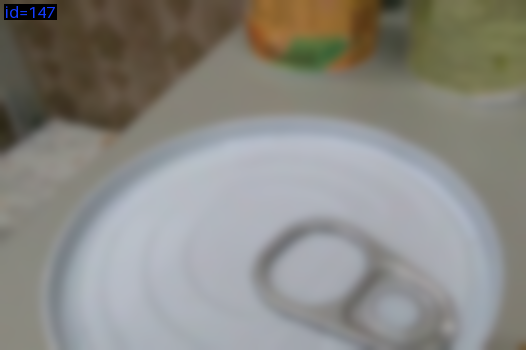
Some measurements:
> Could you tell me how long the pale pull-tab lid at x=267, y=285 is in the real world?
approximately 3.3 centimetres
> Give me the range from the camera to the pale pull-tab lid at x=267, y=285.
approximately 8.0 centimetres
